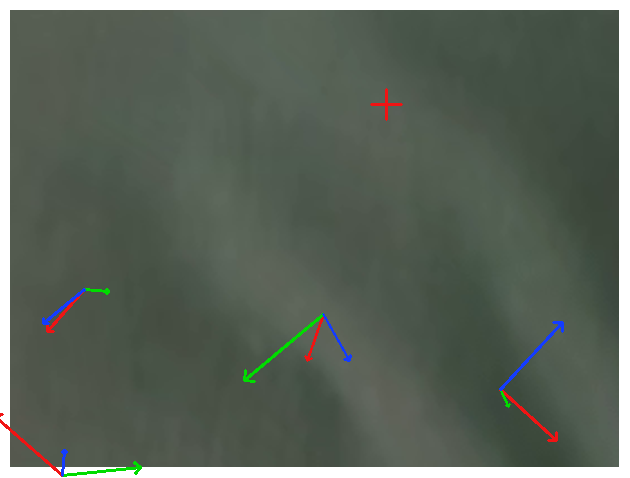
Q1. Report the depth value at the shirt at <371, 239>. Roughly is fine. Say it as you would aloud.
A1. Two hundred forty-nine millimetres.

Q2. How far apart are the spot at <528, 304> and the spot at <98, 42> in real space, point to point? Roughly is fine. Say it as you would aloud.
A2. One hundred twenty millimetres.

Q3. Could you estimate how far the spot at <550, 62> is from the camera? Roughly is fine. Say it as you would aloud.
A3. Two hundred forty millimetres.

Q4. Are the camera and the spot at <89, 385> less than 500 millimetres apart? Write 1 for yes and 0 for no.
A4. 1

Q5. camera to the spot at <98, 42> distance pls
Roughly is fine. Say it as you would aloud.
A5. Two hundred ninety-seven millimetres.

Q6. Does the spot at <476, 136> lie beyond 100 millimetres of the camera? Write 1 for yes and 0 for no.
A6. 1

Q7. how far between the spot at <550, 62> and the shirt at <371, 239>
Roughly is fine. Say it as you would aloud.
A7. Forty-six millimetres.

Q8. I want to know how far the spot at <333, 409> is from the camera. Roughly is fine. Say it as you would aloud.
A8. Two hundred forty-two millimetres.

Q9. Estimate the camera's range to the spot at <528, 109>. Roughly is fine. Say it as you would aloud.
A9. Two hundred forty millimetres.

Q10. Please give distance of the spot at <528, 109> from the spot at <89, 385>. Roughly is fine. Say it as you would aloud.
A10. One hundred two millimetres.

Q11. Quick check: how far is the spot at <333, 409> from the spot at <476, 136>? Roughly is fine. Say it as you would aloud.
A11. Fifty-five millimetres.

